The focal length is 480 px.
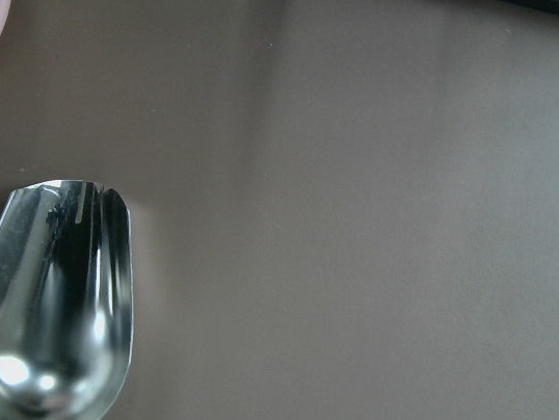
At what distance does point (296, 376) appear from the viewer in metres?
0.304

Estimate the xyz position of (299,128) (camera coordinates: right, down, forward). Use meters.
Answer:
(0.013, -0.051, 0.301)

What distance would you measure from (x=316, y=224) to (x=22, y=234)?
173 mm

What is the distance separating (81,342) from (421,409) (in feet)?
0.701

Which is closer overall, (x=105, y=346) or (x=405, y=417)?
(x=105, y=346)

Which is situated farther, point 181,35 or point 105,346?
point 181,35

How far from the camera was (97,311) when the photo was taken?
27.0 centimetres

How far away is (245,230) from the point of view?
0.300 meters

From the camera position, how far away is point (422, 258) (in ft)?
1.005

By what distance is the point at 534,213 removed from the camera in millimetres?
309

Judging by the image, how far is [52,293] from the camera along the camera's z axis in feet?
0.876

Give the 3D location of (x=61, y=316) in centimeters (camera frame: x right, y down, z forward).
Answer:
(-12.3, 6.0, 26.7)

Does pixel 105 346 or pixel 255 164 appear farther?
pixel 255 164

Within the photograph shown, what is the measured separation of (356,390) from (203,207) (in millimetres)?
152

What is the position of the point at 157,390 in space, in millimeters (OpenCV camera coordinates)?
(-77, 114, 300)

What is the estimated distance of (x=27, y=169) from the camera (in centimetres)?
29.3

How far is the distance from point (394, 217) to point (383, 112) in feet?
0.216

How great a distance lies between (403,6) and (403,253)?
153 mm

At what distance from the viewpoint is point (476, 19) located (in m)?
0.305

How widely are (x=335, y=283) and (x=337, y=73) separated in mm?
131

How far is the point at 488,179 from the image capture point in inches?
12.10
